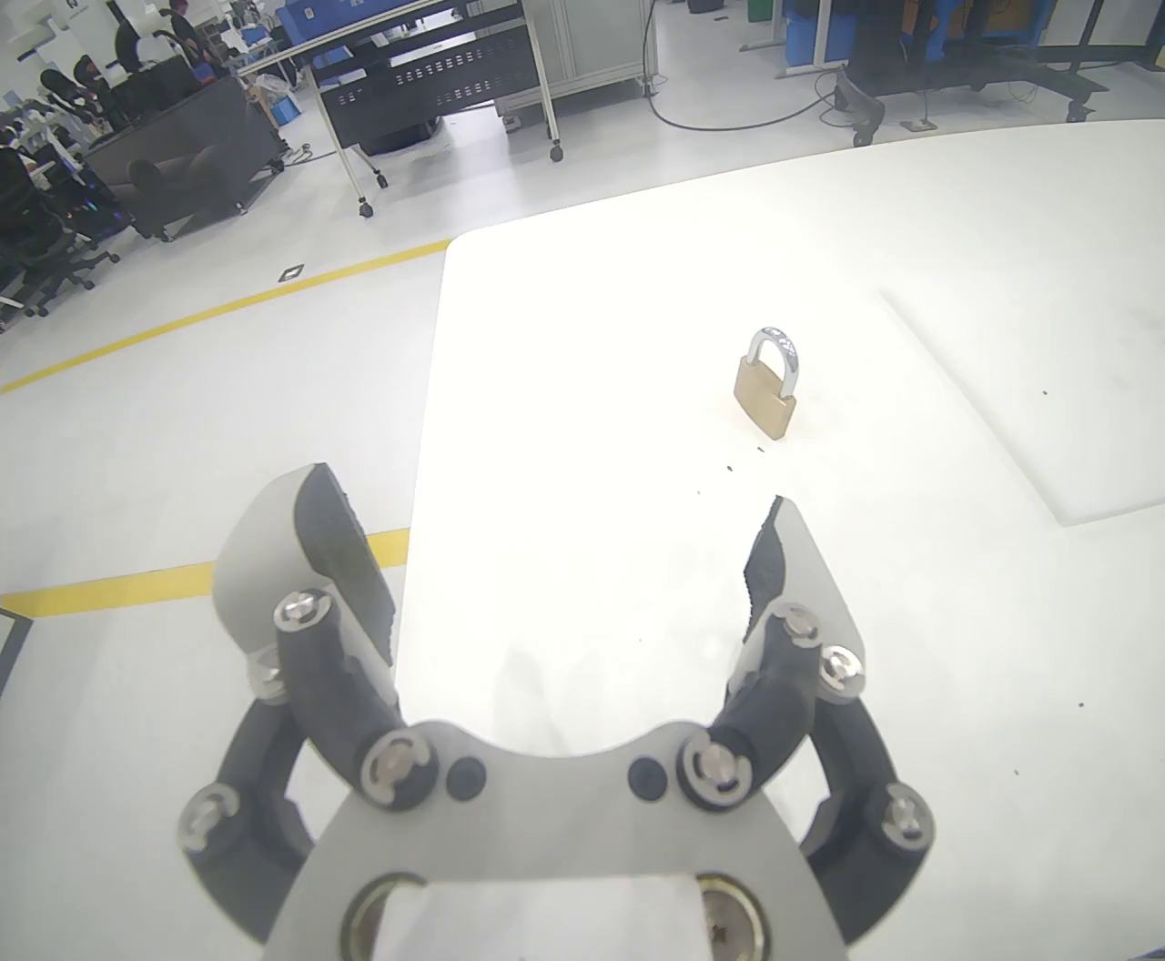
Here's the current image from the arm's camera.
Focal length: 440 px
Operator: Depth to the lock @ (768, 388), please. Answer in a sentence.
Robot: The camera is separated from the lock @ (768, 388) by 25.1 cm.
Operator: How long does the lock @ (768, 388) measure from end to end? Answer in a sentence.
Robot: The overall length of the lock @ (768, 388) works out to 6.0 cm.
